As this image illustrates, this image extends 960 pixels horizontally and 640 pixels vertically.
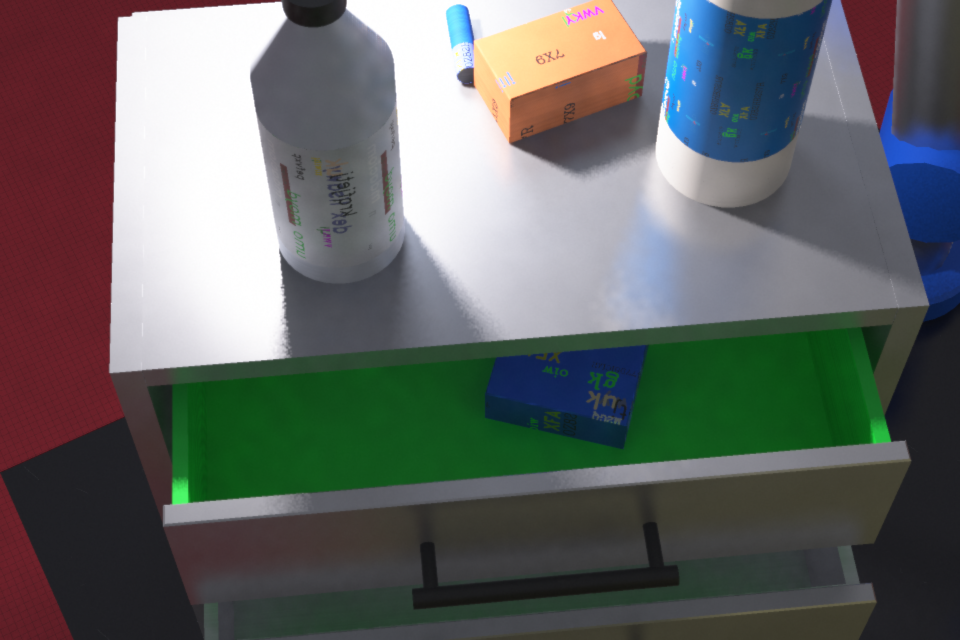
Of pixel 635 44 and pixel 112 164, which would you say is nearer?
pixel 635 44

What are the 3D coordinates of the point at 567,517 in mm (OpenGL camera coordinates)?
(46, -103, -880)

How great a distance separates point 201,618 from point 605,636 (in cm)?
32.0

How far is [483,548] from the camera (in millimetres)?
901

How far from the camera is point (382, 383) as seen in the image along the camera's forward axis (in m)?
1.001

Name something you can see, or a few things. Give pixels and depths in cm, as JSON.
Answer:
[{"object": "bottle", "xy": [330, 141], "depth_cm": 79.9}]

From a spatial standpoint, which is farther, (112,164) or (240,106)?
(112,164)

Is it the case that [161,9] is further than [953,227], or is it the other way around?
[161,9]

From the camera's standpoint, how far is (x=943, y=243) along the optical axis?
1.424 metres

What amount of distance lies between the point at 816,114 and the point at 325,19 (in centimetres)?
33.3

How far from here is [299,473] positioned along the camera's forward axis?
3.177 feet

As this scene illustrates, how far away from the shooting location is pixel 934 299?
4.746 ft

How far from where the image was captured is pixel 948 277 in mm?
1457

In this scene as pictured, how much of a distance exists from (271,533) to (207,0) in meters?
1.987

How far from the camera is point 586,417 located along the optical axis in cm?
95.7

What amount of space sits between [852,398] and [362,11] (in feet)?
1.202

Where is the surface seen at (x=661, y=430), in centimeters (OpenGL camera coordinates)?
(10.6, -6.5, -98.4)

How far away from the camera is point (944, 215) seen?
4.432 feet
